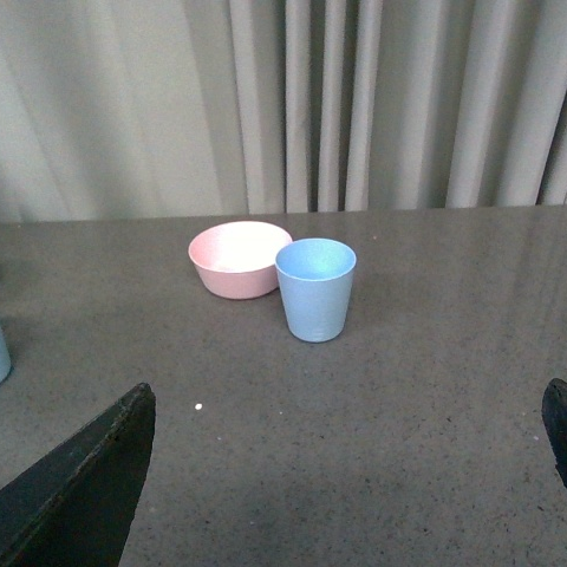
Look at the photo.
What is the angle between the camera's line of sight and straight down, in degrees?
57
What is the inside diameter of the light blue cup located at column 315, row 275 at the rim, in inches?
3
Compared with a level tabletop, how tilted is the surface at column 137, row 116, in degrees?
87
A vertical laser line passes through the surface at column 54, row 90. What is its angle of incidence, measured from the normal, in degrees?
87
